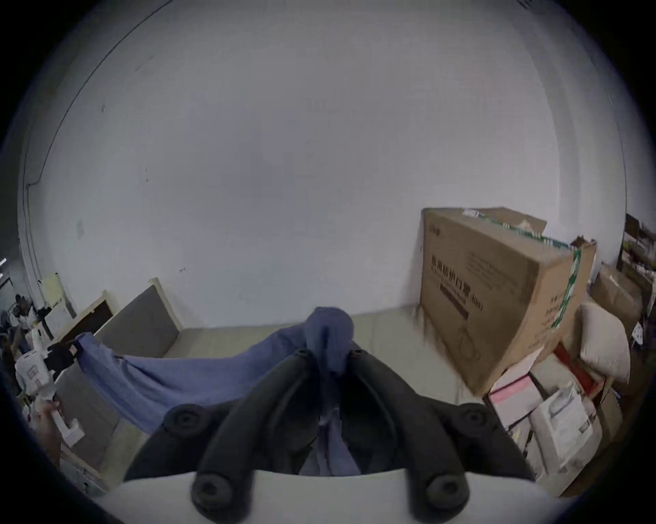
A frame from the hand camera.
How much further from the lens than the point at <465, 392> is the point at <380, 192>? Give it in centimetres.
30.6
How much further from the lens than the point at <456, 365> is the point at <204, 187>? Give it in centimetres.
15.5
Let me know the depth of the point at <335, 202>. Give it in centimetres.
77.1
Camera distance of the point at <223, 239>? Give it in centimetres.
82.0
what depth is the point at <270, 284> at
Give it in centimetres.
91.1
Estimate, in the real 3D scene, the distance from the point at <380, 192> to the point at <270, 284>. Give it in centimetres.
65.3
